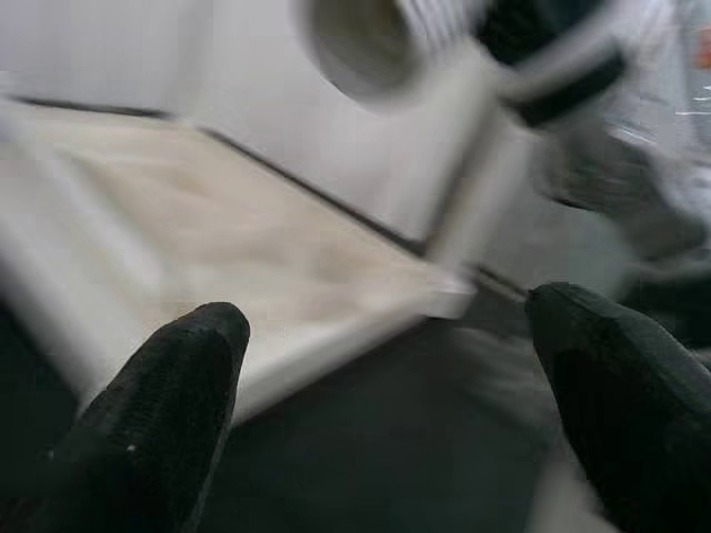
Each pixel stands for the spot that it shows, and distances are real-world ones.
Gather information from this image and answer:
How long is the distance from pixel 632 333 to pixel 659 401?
0.011 metres

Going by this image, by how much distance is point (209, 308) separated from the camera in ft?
0.306

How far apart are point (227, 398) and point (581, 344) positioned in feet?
0.213

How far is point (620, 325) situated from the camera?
71mm

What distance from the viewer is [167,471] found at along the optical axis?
61mm

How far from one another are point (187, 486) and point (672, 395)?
0.230 ft

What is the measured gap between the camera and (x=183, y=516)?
6.6cm

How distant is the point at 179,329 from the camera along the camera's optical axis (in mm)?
79

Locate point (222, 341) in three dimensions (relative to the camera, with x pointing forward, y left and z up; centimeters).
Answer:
(8.3, 2.6, -1.4)

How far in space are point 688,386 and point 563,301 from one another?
2.8 cm

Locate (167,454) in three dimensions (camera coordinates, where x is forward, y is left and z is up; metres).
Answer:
(0.062, 0.027, -0.026)

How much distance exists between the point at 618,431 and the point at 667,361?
13 mm

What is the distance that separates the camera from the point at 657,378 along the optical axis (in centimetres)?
6.2

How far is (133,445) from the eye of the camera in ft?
0.187

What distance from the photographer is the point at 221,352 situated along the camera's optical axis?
8.2 centimetres

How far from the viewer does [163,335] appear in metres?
0.077

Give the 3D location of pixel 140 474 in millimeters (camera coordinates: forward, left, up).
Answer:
(56, 28, -26)

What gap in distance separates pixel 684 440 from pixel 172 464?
0.224 feet
